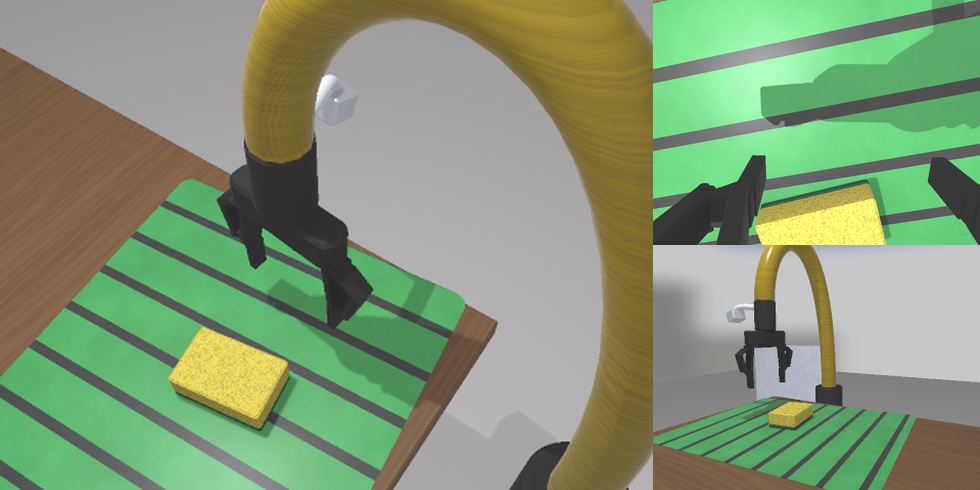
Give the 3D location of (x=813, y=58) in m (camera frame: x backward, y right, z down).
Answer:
(-0.221, -0.002, -0.047)

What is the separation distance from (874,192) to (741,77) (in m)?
0.145

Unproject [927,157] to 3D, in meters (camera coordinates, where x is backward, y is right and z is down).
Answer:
(-0.247, 0.090, 0.029)

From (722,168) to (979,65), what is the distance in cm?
21.4

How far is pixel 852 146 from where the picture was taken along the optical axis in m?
0.242

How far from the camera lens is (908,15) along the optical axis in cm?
21.4

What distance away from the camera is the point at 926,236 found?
0.887ft

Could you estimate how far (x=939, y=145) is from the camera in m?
0.244

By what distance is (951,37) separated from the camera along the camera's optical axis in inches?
8.62

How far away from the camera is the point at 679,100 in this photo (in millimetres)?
227

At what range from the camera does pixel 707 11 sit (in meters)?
0.209

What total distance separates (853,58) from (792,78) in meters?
0.047

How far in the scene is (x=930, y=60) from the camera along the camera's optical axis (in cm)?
22.3

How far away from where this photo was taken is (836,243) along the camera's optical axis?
23.1 cm

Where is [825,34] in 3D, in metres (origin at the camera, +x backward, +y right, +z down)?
(-0.216, 0.006, -0.063)
